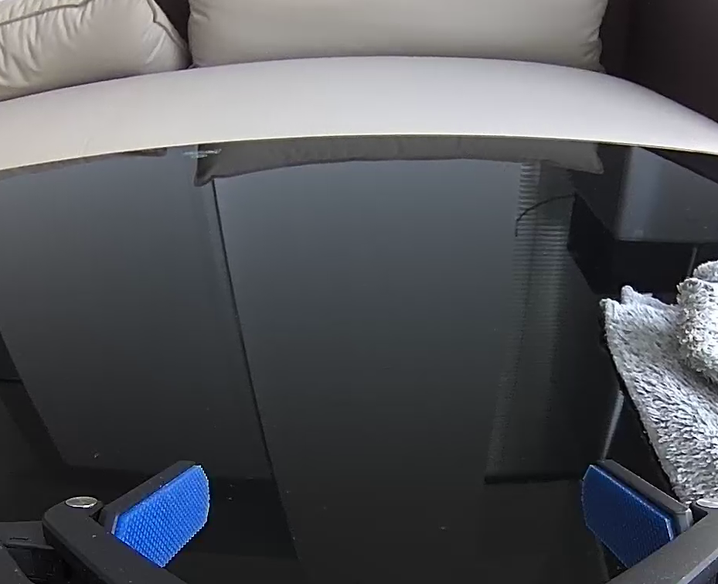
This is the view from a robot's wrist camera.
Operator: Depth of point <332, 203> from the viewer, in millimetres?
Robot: Approximately 396 mm
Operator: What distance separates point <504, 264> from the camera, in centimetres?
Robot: Approximately 31.4 cm
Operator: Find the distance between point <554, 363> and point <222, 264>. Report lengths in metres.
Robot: Approximately 0.192 m
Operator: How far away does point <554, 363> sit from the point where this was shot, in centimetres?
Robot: Approximately 24.0 cm
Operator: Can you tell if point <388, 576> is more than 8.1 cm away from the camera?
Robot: Yep
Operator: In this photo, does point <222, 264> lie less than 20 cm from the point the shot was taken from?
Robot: Nope
